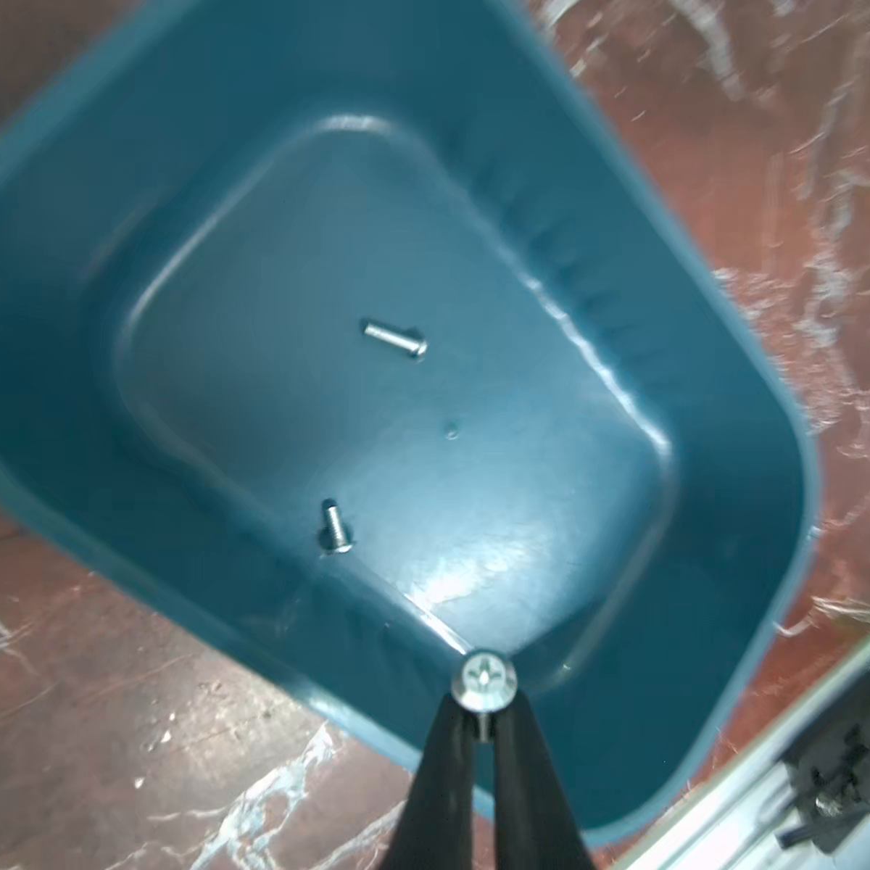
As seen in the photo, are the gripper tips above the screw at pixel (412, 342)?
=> No.
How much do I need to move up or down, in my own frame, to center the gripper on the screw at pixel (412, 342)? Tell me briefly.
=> Around 33 mm up, I think.
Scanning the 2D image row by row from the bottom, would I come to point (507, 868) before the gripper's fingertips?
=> Yes.
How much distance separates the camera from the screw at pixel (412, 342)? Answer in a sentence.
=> It's 187 mm away.
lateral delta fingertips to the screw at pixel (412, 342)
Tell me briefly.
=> 27 mm left, more or less.
